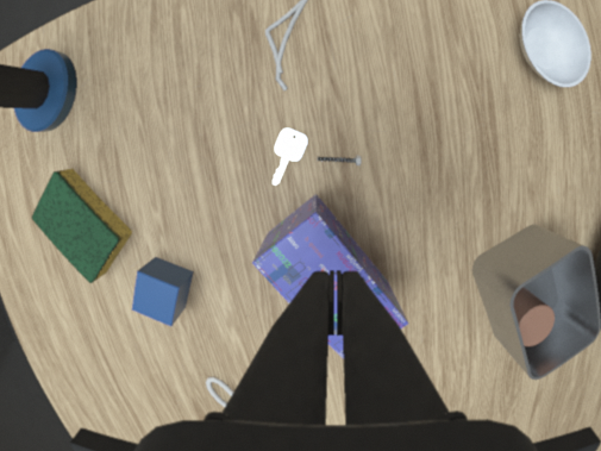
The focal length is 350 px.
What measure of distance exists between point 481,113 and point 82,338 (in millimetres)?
515

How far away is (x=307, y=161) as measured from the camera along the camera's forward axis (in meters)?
0.313

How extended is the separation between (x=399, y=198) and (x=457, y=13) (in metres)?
0.191

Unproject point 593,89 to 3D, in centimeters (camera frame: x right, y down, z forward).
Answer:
(32.1, -15.1, 27.6)

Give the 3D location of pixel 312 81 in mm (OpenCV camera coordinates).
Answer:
(9, -127, 296)

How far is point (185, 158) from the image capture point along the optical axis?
1.040ft

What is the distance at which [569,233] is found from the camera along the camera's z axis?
316 mm

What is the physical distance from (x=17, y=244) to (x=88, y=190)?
15.6cm

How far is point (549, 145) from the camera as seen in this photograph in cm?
29.5

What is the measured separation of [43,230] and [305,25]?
1.085ft

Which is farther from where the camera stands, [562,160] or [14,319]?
[14,319]

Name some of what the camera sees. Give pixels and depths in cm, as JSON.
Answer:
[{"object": "box", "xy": [319, 255], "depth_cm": 24.3}, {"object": "key", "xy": [288, 149], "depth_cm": 30.8}, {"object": "bolt", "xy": [342, 160], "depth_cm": 30.6}, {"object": "block", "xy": [162, 290], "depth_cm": 30.2}, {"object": "cylinder", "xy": [532, 317], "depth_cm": 28.1}, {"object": "sponge", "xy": [80, 224], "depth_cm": 30.3}]

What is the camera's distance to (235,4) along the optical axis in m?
0.281

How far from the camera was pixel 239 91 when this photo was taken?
11.83 inches

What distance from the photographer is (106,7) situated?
0.283 meters

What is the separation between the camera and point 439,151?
305 millimetres
